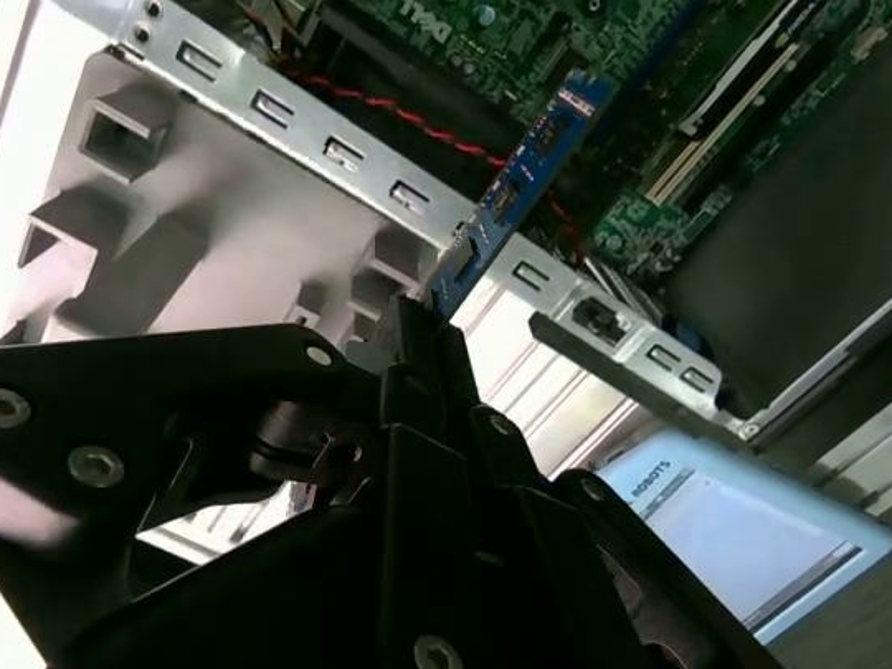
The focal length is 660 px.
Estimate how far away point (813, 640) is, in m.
1.94
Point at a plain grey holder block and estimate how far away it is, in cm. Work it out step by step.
Location: (131, 121)
Edge pixels: (89, 116), (162, 143)
Size in the image = √((162 − 89)² + (143 − 116)²) = 78 px
True size ≈ 3.8 cm
Distance from the camera = focal length × true size ÷ size in the image = 660 × 3.8 ÷ 78 = 32.2 cm
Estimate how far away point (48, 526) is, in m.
0.07
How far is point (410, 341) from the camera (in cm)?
14.1
